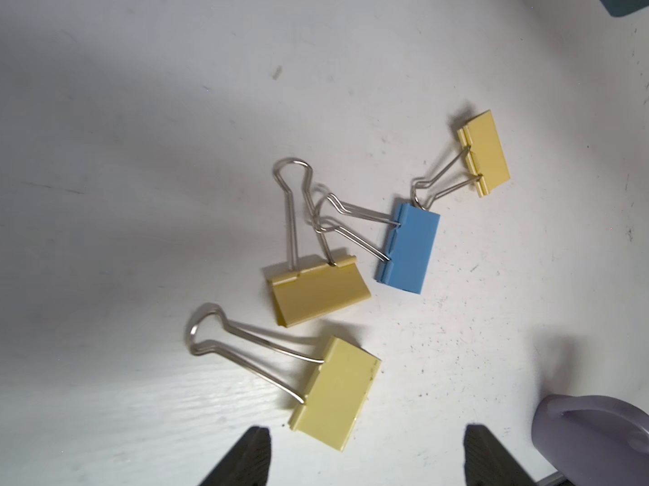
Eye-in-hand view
**Question:** How far are you from the pale yellow binder clip at pixel (333,398)? Measure from the fingertips.
**Answer:** 7.7 cm

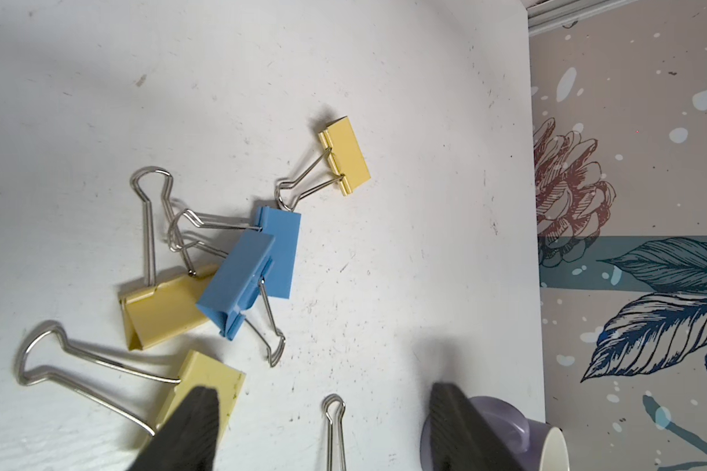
**Question:** How far are you from the blue clip at pixel (280,223)? Measure from the fingertips.
**Answer:** 15.7 cm

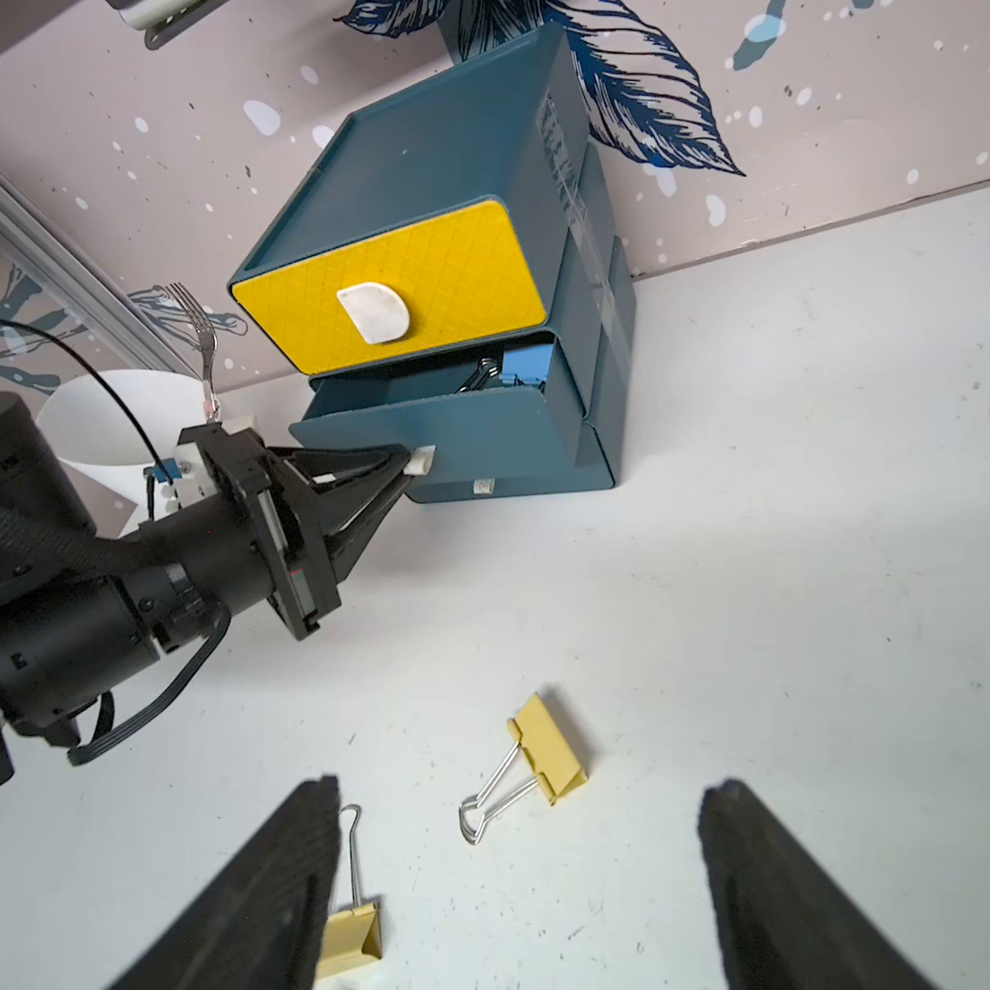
**Question:** How far are you from the drawer at pixel (421,208)? Measure from the fingertips.
**Answer:** 26.8 cm

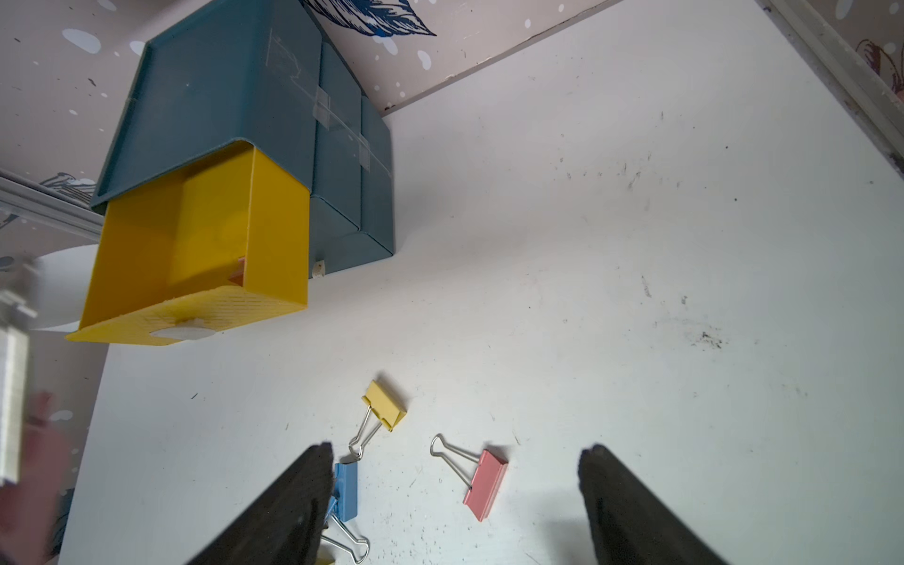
**Question:** How far are you from the pink binder clip? Measure from the fingertips.
**Answer:** 24.8 cm

